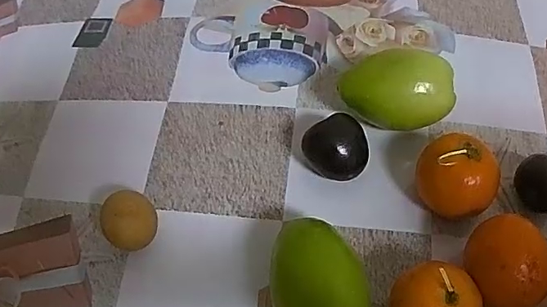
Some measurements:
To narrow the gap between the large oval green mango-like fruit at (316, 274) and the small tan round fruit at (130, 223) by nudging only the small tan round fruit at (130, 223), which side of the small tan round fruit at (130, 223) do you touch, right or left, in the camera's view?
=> Left.
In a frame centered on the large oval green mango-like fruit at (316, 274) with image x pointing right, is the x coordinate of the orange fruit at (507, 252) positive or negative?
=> Positive.
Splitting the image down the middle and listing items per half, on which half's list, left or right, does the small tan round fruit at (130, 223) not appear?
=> Right.
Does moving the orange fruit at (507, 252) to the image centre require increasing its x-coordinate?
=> No.
